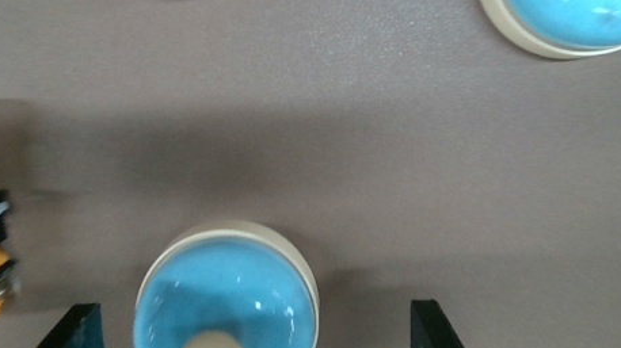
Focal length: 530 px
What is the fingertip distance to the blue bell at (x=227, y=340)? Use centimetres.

1.4 centimetres

